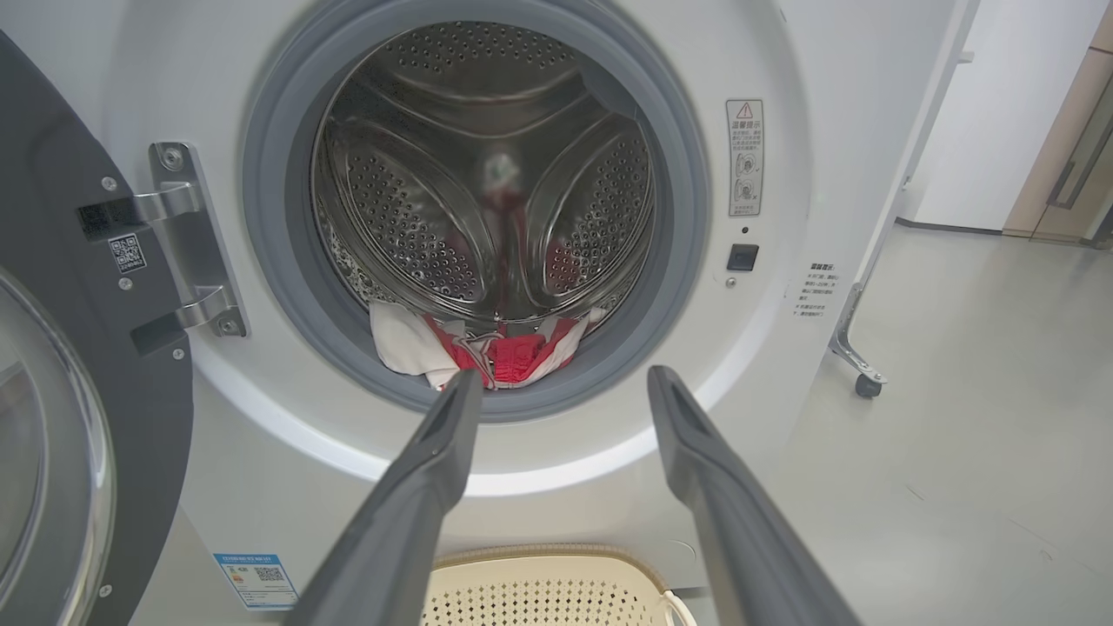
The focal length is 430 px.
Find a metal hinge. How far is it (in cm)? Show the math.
Position in the image: (171, 207)
Opposite edges: (154, 143), (206, 324)
Apparent size = √((206 - 154)² + (324 - 143)²) = 188 px
Actual size ≈ 12.0 cm
Distance = focal length × actual size / apparent size = 430 × 12.0 / 188 = 27.4 cm
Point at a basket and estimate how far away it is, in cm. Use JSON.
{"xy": [554, 583], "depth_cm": 46.2}
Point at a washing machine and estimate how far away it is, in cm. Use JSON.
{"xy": [264, 229], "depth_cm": 29.5}
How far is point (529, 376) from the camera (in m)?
0.387
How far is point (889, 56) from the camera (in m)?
0.261
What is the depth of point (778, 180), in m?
0.301
